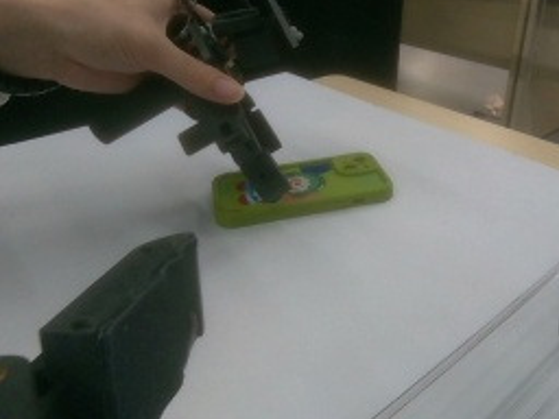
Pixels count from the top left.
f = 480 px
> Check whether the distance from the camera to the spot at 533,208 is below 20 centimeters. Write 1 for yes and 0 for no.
0
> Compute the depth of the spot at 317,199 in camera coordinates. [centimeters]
around 39.0 centimeters
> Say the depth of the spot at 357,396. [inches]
around 9.5 inches
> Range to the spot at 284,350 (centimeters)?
around 27.6 centimeters
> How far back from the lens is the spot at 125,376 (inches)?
around 2.7 inches
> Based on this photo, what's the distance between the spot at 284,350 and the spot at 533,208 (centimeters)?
around 24.1 centimeters
